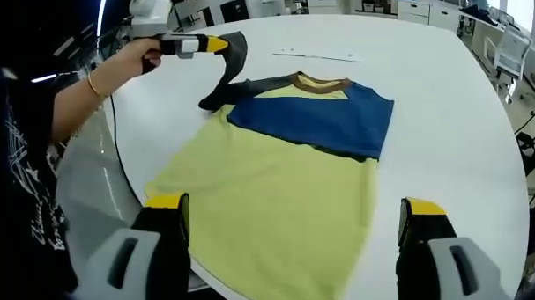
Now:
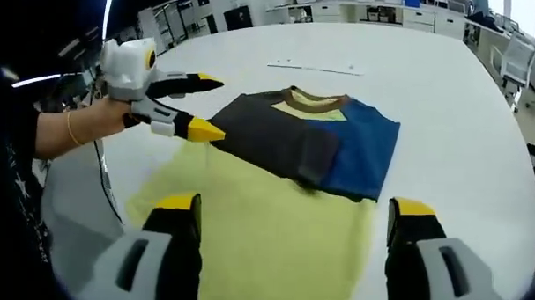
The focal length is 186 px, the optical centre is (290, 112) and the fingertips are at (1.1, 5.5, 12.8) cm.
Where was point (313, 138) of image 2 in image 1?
[320, 113]
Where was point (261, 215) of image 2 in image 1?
[279, 176]
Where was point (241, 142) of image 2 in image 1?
[255, 119]
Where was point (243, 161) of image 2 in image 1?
[260, 133]
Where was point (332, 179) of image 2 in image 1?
[339, 145]
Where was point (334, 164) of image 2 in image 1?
[339, 134]
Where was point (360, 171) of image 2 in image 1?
[363, 139]
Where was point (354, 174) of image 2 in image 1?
[358, 141]
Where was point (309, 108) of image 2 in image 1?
[315, 89]
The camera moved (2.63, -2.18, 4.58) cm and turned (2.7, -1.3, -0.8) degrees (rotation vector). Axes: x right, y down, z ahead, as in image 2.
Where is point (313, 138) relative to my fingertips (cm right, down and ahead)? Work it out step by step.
Match in image 1: (320, 113)
Lens distortion: small
Corrected for the turn = (320, 113) rotated by (-2.7, 1.3, 0.8) degrees = (324, 122)
Parallax in y = 122 - 138 = -16 px
Pixels from centre = 122 - 112 = 10 px
Depth = (focal length * move down - pixels from centre * move ahead) / parallax = (186 * (-2.18) - 10 * 4.58) / (-16) = (-405.48 - 45.8) / (-16) = -451.28 / (-16) = 28.2 cm
Right of the camera = (x - centre x) * depth / focal length = (313 - 290) * 28.2 / 186 = 3.5 cm
Down from the camera = (y - centre y) * depth / focal length = (138 - 112) * 28.2 / 186 = 3.9 cm
From the fingertips = (right, down, depth) - fingertips = (3.5, 3.9, 28.2) - (1.1, 5.5, 12.8) = (2.4, -1.6, 15.4) cm
Between the fingers? no
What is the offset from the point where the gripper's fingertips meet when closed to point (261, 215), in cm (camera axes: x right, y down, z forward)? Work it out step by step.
Match in image 1: (279, 176)
Lens distortion: too large to triangulate
Depth: about 20.1 cm
Right of the camera: about -3.6 cm
Down from the camera: about 12.6 cm
From the fingertips = (right, down, depth) - fingertips = (-3.6, 12.6, 20.1) - (1.1, 5.5, 12.8) = (-4.7, 7.1, 7.3) cm
Between the fingers? no
